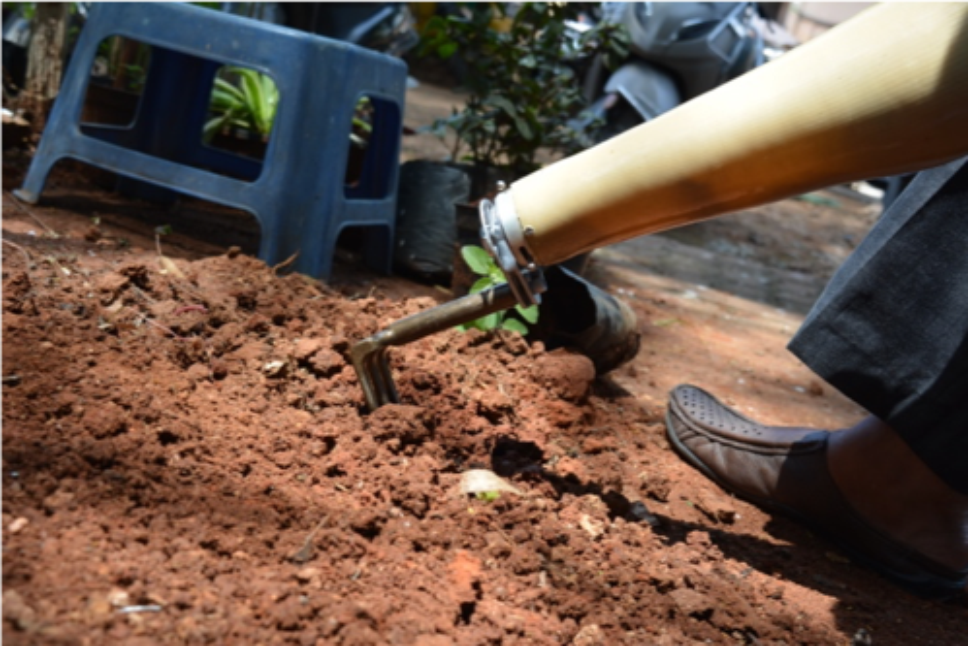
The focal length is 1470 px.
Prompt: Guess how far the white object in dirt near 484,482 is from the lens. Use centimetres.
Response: Roughly 102 centimetres.

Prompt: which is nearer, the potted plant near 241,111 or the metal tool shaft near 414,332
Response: The metal tool shaft.

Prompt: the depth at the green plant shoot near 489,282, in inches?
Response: Roughly 51 inches.

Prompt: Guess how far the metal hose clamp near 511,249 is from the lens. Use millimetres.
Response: Roughly 975 millimetres.

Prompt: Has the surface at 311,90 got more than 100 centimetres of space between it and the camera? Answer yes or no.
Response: Yes.

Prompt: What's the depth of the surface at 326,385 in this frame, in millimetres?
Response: Roughly 1095 millimetres.

